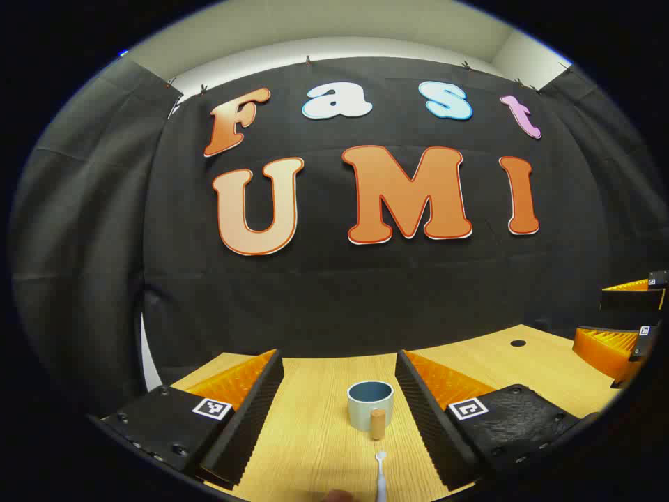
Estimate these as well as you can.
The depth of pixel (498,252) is 59 centimetres.
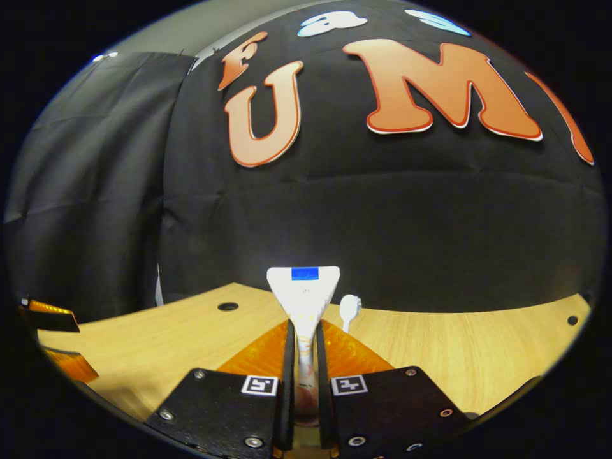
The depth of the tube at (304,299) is 15 centimetres.
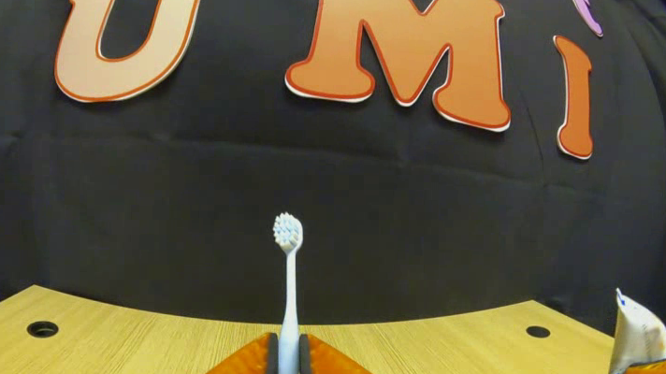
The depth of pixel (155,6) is 35 centimetres.
